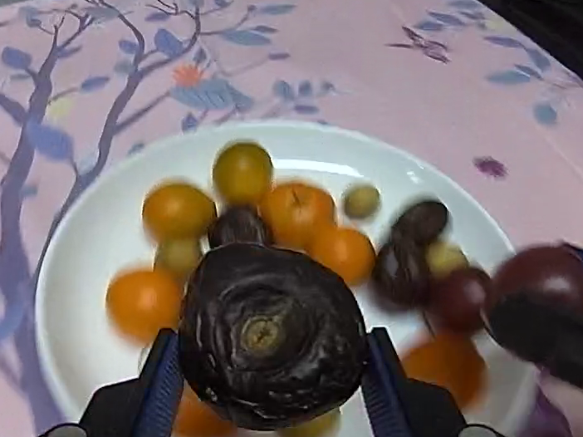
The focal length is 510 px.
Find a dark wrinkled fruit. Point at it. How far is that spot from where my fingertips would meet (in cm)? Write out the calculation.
Where the fingertips would meet: pixel (269, 350), depth ≈ 13.1 cm
Dark wrinkled fruit: pixel (275, 351), depth ≈ 10.7 cm
Ahead = object depth - fingertip depth = 10.7 - 13.1 = -2.4 cm
Right of the fingertips ≈ 0.1 cm
Down from the fingertips ≈ -0.6 cm
Total distance = √(ahead² + right² + down²) = √((-2.4)² + 0.1² + (-0.6)²) = 2.5 cm
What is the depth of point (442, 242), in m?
0.288
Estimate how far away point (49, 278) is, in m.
0.233
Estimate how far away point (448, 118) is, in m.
0.416
